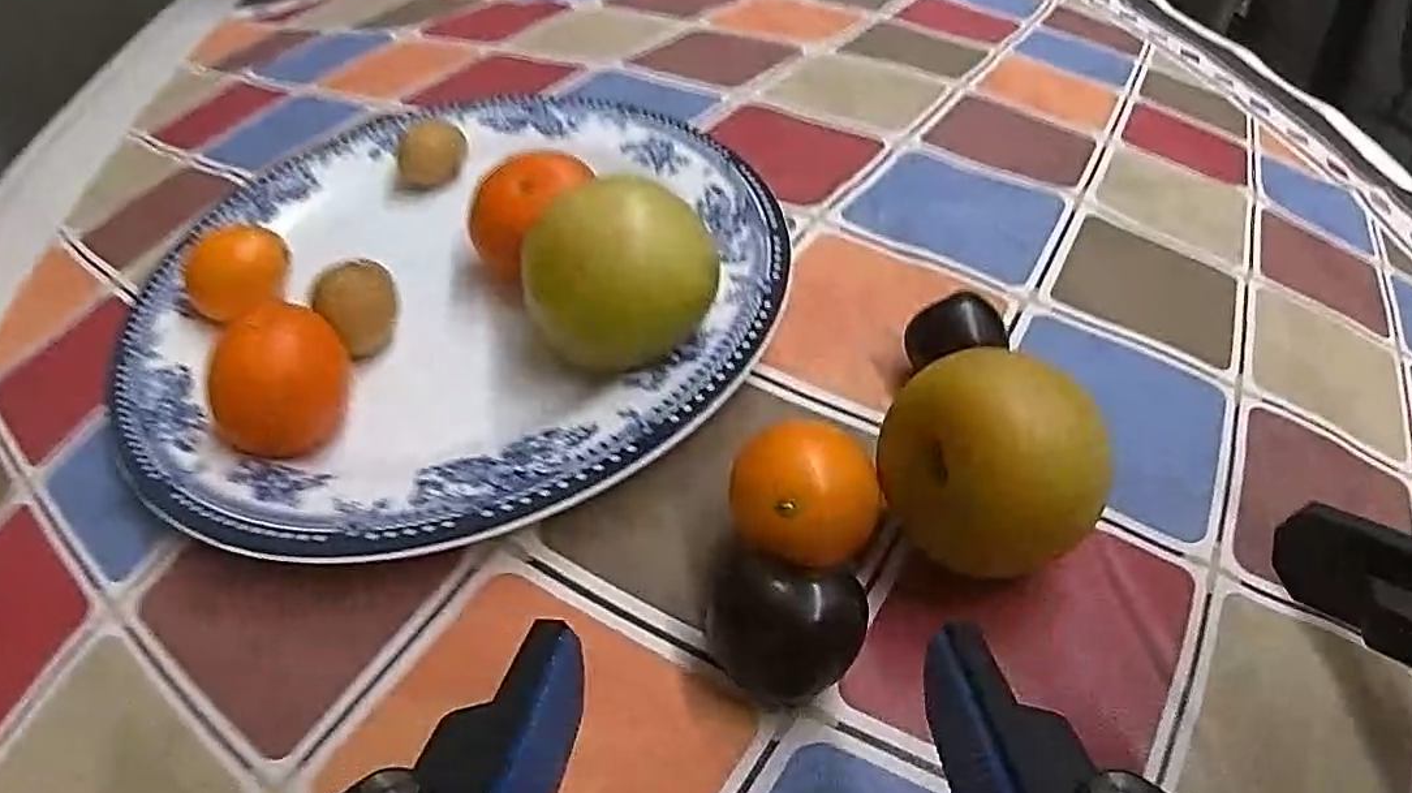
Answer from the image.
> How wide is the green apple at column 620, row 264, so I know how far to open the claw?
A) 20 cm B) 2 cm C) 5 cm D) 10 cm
C
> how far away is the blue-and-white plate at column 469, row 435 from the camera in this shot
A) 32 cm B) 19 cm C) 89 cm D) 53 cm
B
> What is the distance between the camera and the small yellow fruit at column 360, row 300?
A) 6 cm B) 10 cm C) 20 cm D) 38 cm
C
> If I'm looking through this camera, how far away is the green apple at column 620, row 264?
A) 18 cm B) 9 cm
A
